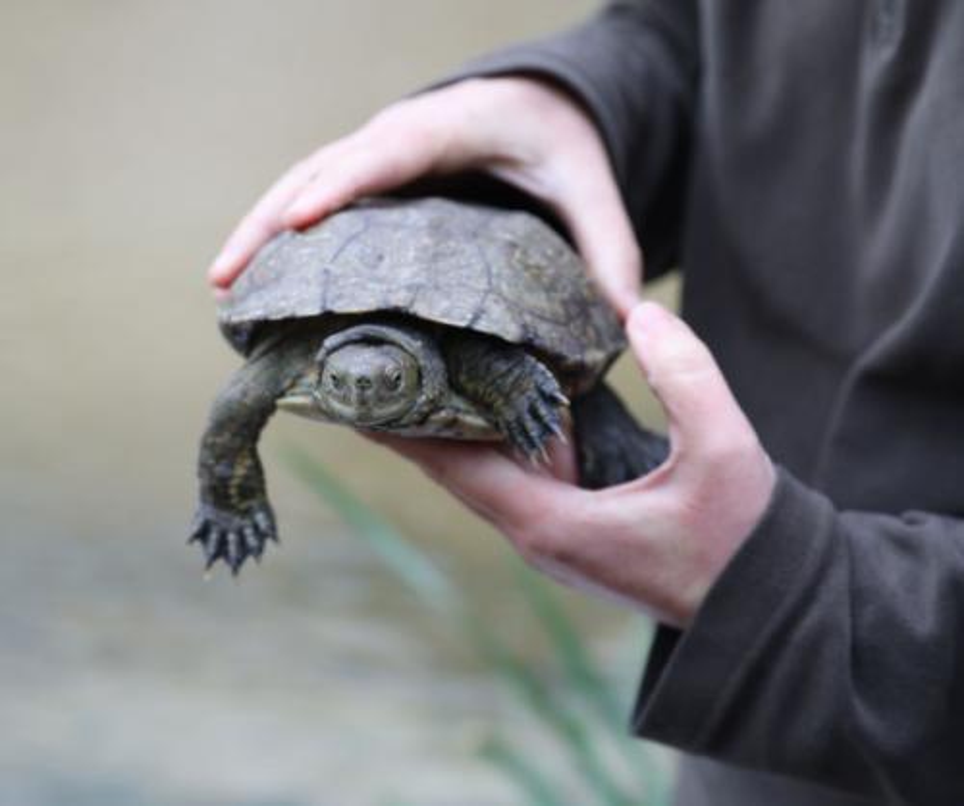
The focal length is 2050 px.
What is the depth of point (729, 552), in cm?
64.6
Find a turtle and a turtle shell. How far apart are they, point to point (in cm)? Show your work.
Turtle: at (413, 348), depth ≈ 70.6 cm
Turtle shell: at (432, 278), depth ≈ 70.4 cm
Offset in the image plane ≈ 2.5 cm
Depth offset = 70.6 - 70.4 = 0.2 cm
Straight-line distance = sqrt(offset in the image plane^2 + depth offset^2) = sqrt(2.5^2 + 0.2^2) = 2.5 cm
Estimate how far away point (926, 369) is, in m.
0.672
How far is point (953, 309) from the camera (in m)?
0.654
